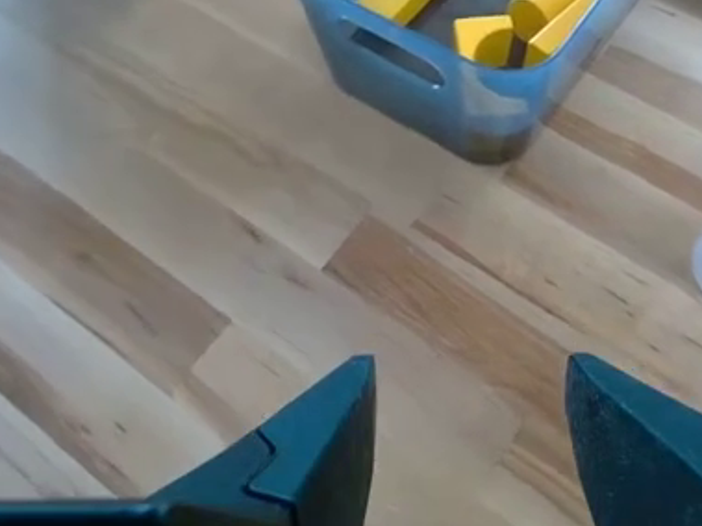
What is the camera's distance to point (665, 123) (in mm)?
306

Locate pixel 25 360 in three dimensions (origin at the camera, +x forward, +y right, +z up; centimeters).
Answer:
(29.8, -15.2, -4.6)

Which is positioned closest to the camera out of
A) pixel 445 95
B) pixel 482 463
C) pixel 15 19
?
pixel 482 463

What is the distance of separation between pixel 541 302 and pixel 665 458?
0.22 meters

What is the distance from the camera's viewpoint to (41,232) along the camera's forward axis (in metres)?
0.33

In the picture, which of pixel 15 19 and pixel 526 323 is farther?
pixel 15 19

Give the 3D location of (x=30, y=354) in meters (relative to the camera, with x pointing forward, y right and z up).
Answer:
(0.299, -0.150, -0.043)

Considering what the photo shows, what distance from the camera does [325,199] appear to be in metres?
0.31

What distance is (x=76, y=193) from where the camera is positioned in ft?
1.09

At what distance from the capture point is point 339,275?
296 mm

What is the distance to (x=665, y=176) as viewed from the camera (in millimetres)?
294

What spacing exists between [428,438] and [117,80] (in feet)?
0.88

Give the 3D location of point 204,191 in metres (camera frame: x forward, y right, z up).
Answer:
(0.324, -0.075, 0.037)

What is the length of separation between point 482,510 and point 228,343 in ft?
0.45

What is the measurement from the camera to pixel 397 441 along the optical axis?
0.853ft

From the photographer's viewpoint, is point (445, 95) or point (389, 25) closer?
point (389, 25)

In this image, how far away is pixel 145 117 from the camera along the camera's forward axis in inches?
13.73

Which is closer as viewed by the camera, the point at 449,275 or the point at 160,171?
the point at 449,275

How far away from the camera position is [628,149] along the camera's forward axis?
303mm

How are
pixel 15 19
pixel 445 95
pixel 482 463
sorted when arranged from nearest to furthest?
1. pixel 482 463
2. pixel 445 95
3. pixel 15 19

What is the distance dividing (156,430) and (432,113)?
196 mm

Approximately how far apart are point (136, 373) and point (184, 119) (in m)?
0.14

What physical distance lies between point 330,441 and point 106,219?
0.28 meters
